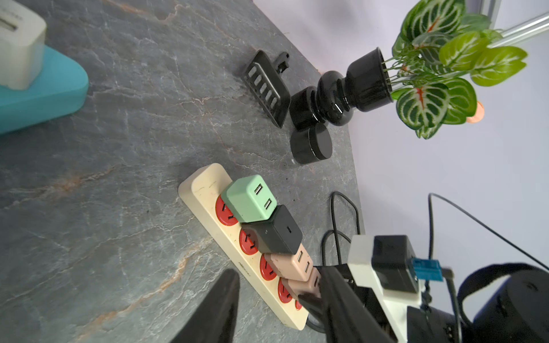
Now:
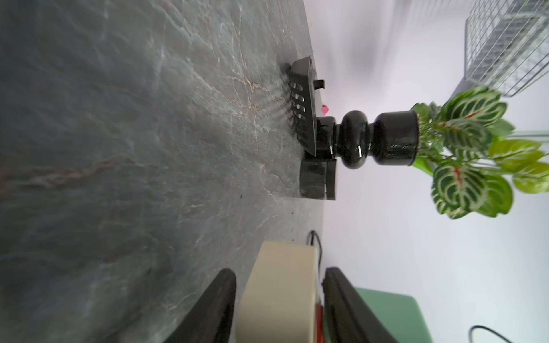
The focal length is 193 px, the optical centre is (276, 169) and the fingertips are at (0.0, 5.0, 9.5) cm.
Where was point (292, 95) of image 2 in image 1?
[255, 87]
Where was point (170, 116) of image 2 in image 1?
[139, 140]
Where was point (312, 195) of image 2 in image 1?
[307, 160]
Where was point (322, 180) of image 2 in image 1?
[308, 144]
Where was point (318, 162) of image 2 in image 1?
[306, 130]
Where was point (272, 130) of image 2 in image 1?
[235, 122]
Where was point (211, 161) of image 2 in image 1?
[175, 155]
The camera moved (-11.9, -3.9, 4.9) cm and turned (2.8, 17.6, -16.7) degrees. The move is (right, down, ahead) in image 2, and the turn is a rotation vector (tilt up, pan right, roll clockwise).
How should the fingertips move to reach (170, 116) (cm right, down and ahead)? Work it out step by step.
Match in image 1: (139, 140)
Lens distortion: small
Without the rotation = (139, 140) rotated by (-2.8, -17.6, 16.7) degrees = (45, 81)
Parallax in x = 45 − 170 = -125 px
Pixels from centre = 45 − 276 = -231 px
Depth = (focal length × move right − pixels from centre × move ahead) / parallax = (193 × (-11.9) − (-231) × 4.9) / (-125) = (-2296.7 − (-1131.9)) / (-125) = -1164.8 / (-125) = 9.3 cm
Right of the camera ≈ -5.2 cm
Down from the camera ≈ -2.4 cm
Offset = (right, down, depth) − fingertips = (-5.2, -2.4, 9.3) − (0.0, 5.0, 9.5) = (-5.2, -7.4, -0.2) cm
Between the fingers? no
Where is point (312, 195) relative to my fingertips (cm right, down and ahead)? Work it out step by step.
Match in image 1: (307, 160)
Lens distortion: small
Without the rotation = (307, 160) rotated by (-2.8, -17.6, 16.7) degrees = (248, 170)
Parallax in x = 248 − 312 = -64 px
Pixels from centre = 248 − 276 = -28 px
Depth = (focal length × move right − pixels from centre × move ahead) / parallax = (193 × (-11.9) − (-28) × 4.9) / (-64) = (-2296.7 − (-137.2)) / (-64) = -2159.5 / (-64) = 33.7 cm
Right of the camera ≈ 6.3 cm
Down from the camera ≈ 4.4 cm
Offset = (right, down, depth) − fingertips = (6.3, 4.4, 33.7) − (0.0, 5.0, 9.5) = (6.3, -0.6, 24.2) cm
Between the fingers? no
